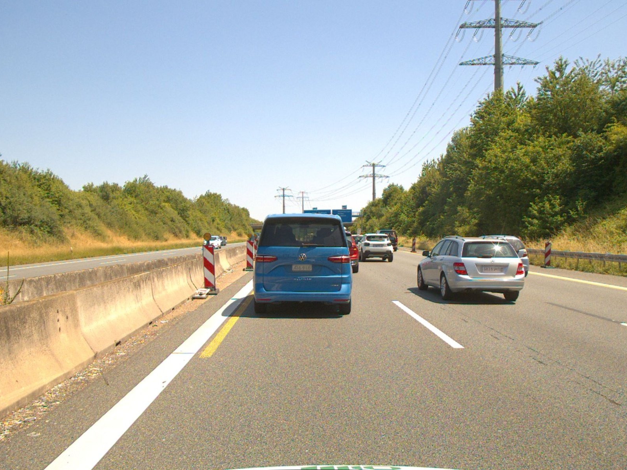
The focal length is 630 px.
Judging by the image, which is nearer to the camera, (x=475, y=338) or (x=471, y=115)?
(x=475, y=338)

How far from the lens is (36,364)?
6.04 meters

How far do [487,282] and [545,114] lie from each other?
1598 inches

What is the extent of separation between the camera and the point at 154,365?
731 centimetres

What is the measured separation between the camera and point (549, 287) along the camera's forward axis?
59.7ft

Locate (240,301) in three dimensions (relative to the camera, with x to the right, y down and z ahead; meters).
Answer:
(-1.65, 1.43, 14.31)

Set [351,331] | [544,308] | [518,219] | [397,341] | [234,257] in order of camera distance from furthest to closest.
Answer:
[518,219], [234,257], [544,308], [351,331], [397,341]

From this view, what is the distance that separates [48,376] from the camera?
20.2ft

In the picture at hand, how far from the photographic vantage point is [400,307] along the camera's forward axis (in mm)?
13192

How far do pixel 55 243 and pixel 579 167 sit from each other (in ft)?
156

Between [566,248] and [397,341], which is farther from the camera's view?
[566,248]

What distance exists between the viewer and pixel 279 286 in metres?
11.5

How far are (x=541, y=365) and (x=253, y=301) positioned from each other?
800 centimetres

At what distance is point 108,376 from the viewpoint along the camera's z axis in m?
6.78

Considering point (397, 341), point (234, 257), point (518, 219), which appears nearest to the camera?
point (397, 341)

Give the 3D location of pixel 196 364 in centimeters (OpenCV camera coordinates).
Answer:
(-136, 144, 737)

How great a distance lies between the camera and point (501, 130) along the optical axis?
205ft

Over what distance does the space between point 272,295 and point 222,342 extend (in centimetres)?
264

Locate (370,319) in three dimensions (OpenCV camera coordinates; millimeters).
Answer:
(1026, 1455, 11435)

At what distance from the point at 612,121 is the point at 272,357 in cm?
4272

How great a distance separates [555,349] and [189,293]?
8770 mm

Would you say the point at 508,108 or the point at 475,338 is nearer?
the point at 475,338

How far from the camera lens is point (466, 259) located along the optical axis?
46.0 ft
